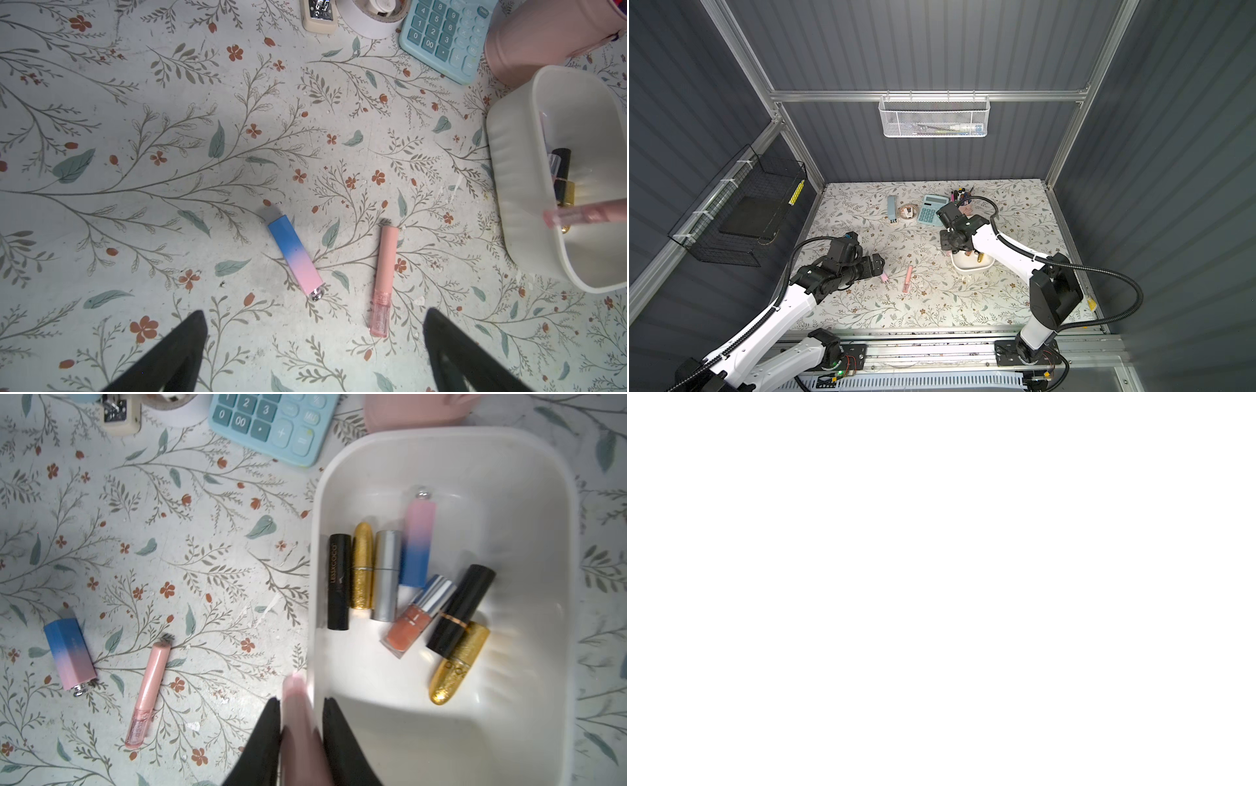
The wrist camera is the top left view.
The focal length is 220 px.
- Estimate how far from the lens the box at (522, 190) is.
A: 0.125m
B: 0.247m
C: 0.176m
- B
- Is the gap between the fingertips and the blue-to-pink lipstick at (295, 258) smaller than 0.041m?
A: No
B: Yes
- A
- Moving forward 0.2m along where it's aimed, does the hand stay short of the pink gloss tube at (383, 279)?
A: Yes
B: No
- B
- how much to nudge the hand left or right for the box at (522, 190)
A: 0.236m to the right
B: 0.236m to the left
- A
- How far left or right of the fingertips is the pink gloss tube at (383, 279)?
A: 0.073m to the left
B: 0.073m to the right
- B
